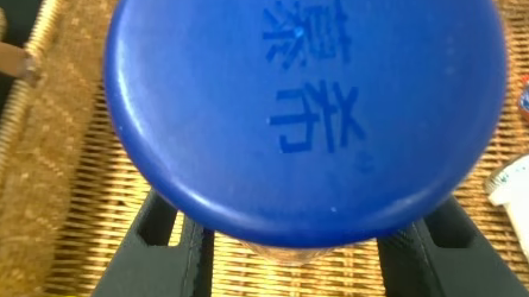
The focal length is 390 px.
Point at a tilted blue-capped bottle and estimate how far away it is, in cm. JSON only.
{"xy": [306, 80], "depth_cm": 5.8}
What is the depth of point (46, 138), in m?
0.220
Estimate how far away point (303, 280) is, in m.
0.218
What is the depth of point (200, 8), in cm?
6.2
